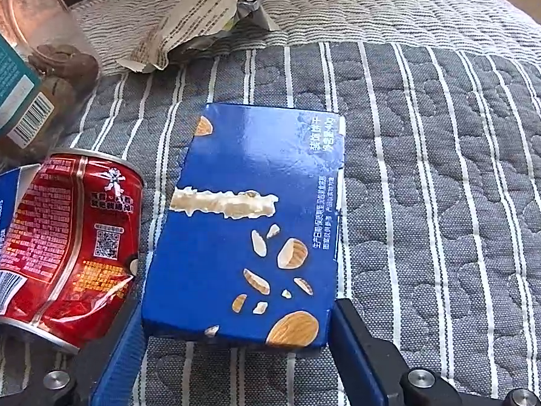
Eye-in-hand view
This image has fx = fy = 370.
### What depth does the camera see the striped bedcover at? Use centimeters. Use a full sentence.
The depth of the striped bedcover is 14.4 centimetres.

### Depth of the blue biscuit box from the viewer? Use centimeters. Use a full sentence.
The camera is separated from the blue biscuit box by 11.4 centimetres.

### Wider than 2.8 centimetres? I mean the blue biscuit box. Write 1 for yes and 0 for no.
1

